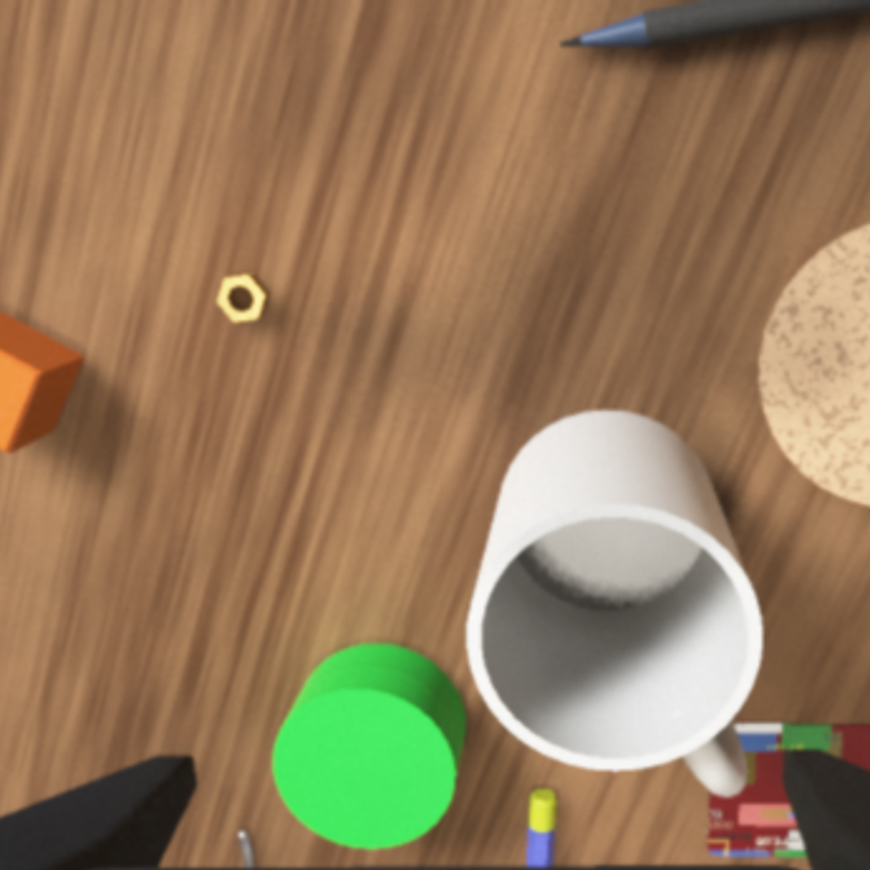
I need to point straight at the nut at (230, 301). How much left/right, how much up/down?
left by 8.9 cm, then up by 4.5 cm

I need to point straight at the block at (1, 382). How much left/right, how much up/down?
left by 15.2 cm, then up by 2.4 cm

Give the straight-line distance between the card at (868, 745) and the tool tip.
approx. 24.4 cm

